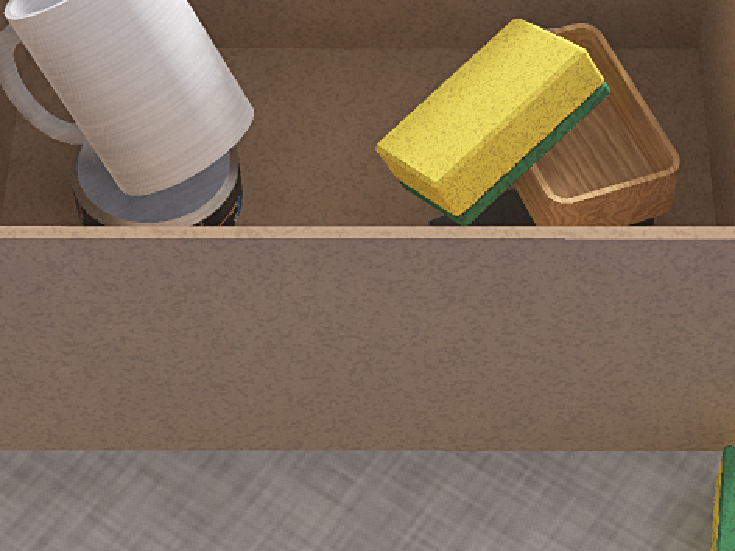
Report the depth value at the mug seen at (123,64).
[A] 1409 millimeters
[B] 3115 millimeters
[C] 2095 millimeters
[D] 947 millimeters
[D] 947 millimeters
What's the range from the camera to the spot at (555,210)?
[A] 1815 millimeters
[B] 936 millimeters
[B] 936 millimeters
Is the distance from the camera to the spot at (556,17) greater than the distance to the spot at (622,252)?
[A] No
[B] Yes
[B] Yes
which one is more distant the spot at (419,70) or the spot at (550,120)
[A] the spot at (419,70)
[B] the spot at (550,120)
[A] the spot at (419,70)
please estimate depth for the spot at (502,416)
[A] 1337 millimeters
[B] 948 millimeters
[B] 948 millimeters
